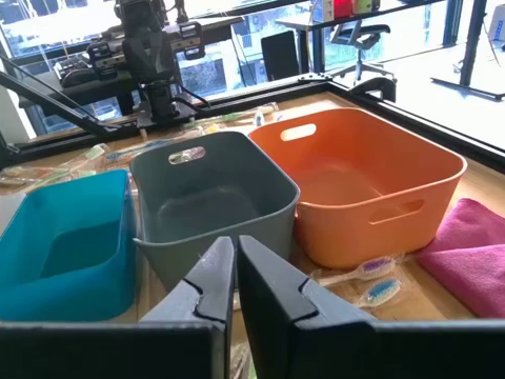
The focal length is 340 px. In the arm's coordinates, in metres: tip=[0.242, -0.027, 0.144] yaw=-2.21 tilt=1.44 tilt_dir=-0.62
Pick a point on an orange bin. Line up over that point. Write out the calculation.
Orange bin: pixel (352, 230)
Spot straight below the gripper: below the picture
Gap right in the picture ≈ 0.083 m
Gap up in the picture ≈ 0.129 m
Picture right, in the arm's axes = (cos(yaw), sin(yaw)) = (cos(-2.21), sin(-2.21)) = (-0.597, -0.803)
Picture up, in the arm's axes = (-sin(yaw), cos(yaw)) = (0.803, -0.597)
Move = gap right × picture right + gap up × picture up = 0.083 × (-0.597, -0.803) + 0.129 × (0.803, -0.597) = (0.054, -0.144) m
Target = tip + move = (0.242, -0.027) + (0.054, -0.144) = (0.296, -0.171) m
Distance to move = √(0.054² + (-0.144)²) = 0.154 m
Lined up already (within 0.02 m)? 0.154 ≥ 0.02, so no
